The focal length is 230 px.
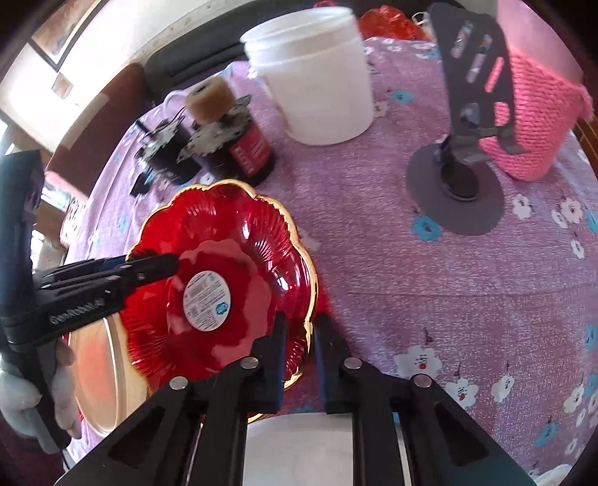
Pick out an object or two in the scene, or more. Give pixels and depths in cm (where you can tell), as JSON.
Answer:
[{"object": "plate", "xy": [224, 238], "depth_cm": 16.4}, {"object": "white plastic jar", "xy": [314, 78], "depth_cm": 11.4}, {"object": "pink knit-sleeved bottle", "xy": [537, 112]}, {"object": "grey phone stand", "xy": [459, 175], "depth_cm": 12.8}, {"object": "white dish", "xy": [299, 429], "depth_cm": 7.7}]

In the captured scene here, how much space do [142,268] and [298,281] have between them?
102 mm

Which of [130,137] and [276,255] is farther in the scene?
[130,137]

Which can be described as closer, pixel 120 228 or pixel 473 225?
pixel 473 225

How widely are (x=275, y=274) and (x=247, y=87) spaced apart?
28.2 cm

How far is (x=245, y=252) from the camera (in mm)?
157

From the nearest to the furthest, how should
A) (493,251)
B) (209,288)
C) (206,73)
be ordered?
(493,251) → (209,288) → (206,73)

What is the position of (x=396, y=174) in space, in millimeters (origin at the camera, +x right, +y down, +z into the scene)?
(73, -60, 147)

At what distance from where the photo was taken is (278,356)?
0.08 metres

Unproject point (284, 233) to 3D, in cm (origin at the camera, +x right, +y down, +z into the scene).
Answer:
(-0.6, -1.4, 12.8)

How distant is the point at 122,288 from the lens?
9.8cm

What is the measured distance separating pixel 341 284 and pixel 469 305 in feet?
0.27

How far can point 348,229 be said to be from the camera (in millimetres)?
144

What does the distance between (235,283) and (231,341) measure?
0.132ft

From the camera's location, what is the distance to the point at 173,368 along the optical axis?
14.6 centimetres

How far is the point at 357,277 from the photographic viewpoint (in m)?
0.13

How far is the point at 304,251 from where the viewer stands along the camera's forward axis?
0.384 feet

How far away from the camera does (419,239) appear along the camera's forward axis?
0.420 ft
